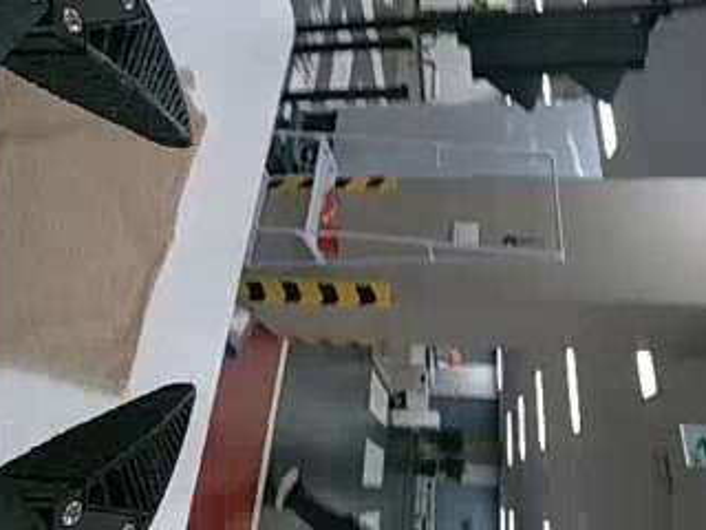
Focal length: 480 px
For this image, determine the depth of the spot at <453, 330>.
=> ~2.62 m
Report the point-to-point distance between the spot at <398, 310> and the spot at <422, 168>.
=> ~0.78 m
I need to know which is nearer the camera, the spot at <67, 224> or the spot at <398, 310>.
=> the spot at <67, 224>
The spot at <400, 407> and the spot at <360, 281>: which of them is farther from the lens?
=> the spot at <400, 407>
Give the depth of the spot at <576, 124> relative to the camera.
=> ~2.57 m
